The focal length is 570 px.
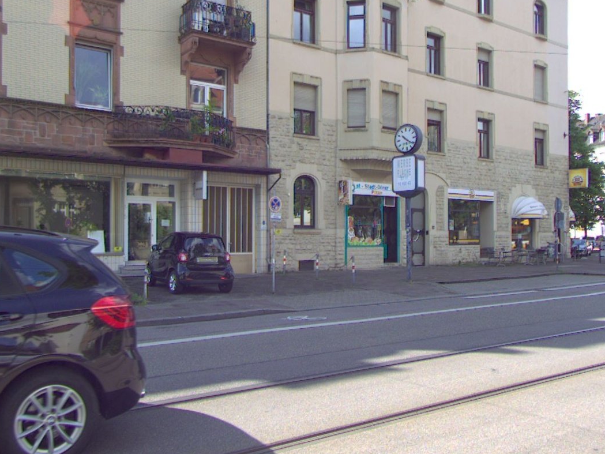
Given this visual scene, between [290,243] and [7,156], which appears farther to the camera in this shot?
[290,243]

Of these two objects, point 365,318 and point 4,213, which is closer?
point 365,318

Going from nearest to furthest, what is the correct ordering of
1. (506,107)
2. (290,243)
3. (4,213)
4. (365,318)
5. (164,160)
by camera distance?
(365,318) → (4,213) → (164,160) → (290,243) → (506,107)

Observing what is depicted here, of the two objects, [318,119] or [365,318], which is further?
[318,119]

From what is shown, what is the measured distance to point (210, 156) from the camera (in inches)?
772

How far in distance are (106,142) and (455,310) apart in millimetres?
11471

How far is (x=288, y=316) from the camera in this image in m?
10.8

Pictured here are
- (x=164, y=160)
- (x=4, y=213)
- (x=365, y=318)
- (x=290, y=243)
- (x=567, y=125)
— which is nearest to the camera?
(x=365, y=318)

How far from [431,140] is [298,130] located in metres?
10.6

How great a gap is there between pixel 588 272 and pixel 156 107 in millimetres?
18635

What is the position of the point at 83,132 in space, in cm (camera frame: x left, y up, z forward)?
(666, 276, 1686)

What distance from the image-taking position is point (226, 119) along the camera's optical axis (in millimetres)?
20013

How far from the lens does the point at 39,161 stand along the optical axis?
633 inches

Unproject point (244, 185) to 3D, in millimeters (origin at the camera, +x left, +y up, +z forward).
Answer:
(2137, 1470, 20730)

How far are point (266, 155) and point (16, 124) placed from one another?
341 inches

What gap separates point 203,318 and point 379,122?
1451 centimetres

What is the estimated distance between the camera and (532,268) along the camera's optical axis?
79.6 ft

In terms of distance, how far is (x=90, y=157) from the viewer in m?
17.0

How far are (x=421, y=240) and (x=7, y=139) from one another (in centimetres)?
1791

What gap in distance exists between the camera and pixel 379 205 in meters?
26.1

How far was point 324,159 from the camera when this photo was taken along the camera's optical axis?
22769 mm

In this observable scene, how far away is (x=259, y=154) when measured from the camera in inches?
821

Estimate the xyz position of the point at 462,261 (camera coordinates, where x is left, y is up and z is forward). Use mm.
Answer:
(-7434, -1537, 27020)
